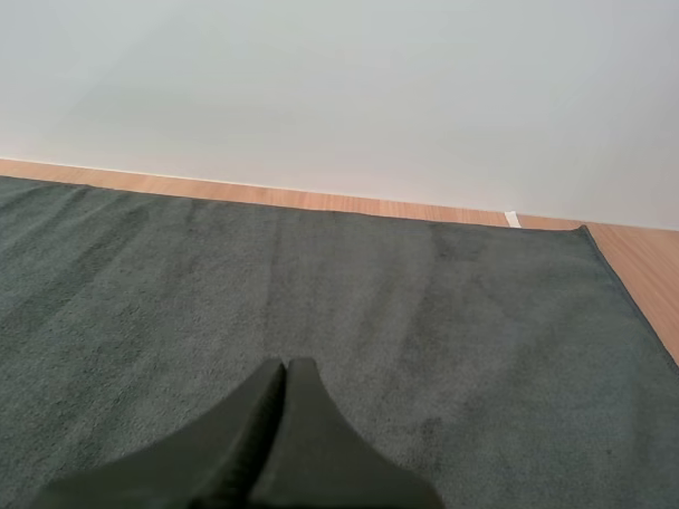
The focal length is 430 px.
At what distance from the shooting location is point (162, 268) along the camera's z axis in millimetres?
352

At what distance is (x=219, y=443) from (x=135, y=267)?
320 millimetres

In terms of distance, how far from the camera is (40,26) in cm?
40.8

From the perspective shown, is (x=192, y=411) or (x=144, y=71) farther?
(x=144, y=71)

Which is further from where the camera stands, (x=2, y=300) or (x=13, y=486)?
(x=2, y=300)

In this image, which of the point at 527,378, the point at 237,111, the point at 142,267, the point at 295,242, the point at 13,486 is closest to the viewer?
the point at 13,486

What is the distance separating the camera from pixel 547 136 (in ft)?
1.392

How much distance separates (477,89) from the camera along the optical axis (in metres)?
0.405

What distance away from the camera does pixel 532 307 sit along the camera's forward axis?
1.131 feet

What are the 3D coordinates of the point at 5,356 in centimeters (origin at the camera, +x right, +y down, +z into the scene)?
(-20.9, 6.4, 26.7)

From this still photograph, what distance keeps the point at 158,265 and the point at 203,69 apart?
0.199m

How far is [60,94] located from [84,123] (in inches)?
1.32

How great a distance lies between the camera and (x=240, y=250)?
380 millimetres

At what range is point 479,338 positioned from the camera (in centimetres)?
31.2

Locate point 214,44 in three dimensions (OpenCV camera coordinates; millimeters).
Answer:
(-116, -196, 403)

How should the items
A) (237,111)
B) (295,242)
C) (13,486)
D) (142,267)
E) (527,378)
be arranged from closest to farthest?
(13,486), (527,378), (142,267), (295,242), (237,111)

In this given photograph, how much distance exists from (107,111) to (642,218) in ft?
1.911

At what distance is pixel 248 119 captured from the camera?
0.443 metres

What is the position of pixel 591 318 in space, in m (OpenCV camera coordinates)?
(0.200, 0.051, 0.339)

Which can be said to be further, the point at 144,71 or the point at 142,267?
the point at 144,71

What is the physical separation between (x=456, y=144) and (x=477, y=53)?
86 mm

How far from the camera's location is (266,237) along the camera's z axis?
400 millimetres

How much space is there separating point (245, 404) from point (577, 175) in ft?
1.508
